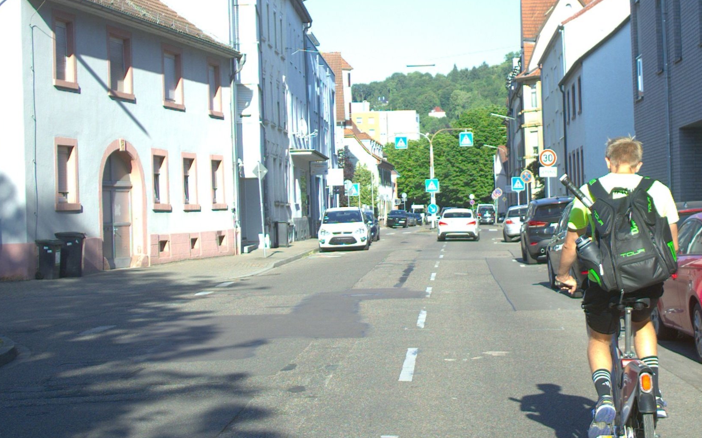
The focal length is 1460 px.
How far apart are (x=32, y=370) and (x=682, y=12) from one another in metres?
23.1

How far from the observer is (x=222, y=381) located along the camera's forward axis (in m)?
13.0

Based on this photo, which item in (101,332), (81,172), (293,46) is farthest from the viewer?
(293,46)

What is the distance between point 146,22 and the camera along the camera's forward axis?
39555 mm

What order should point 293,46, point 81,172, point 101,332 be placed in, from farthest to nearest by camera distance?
point 293,46, point 81,172, point 101,332

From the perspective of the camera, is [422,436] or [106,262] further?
[106,262]

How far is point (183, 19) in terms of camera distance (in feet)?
149

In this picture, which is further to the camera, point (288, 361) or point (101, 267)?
point (101, 267)

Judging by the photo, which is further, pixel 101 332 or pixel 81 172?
pixel 81 172

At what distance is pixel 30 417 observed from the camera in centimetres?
1136

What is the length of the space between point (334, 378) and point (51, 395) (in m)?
2.48

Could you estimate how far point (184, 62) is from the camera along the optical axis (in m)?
43.7

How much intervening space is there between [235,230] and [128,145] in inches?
347

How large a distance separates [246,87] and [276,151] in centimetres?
452

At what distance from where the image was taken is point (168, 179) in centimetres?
4189

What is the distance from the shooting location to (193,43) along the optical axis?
44.0 m

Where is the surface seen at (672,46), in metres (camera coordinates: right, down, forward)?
(8.05, -4.29, 36.56)

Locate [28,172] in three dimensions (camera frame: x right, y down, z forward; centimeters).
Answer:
(-740, -107, 3352)

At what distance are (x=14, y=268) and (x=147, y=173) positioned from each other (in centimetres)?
764

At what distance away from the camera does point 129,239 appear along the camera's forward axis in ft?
129

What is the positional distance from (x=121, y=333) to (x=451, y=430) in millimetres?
9961

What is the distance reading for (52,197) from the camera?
34.1 m

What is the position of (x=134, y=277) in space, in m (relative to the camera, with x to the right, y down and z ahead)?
(-5.13, 1.36, 34.72)
